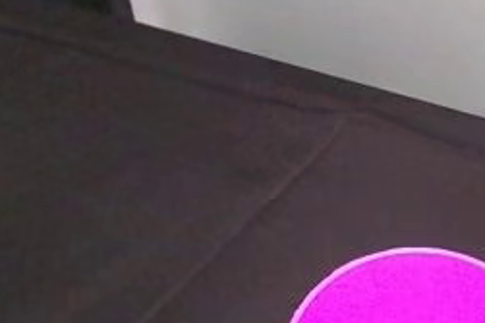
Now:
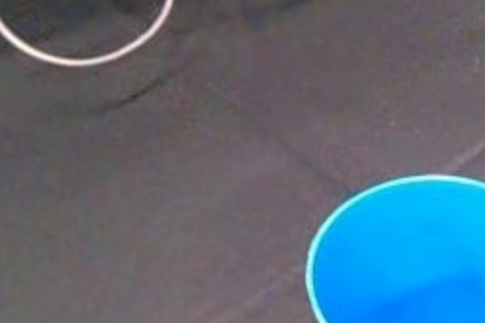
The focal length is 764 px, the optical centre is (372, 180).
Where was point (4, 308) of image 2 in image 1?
out of view
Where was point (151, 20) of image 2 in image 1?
out of view
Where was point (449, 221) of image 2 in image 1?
out of view
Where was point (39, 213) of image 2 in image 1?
out of view
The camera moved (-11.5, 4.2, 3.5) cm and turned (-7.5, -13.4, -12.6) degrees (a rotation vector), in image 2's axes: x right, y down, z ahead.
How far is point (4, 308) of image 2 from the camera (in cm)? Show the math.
Match in image 1: out of view, so can't triangulate
Estimated depth ≈ 28.7 cm
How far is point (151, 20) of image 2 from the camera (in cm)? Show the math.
Match in image 1: out of view, so can't triangulate
Estimated depth ≈ 42.4 cm
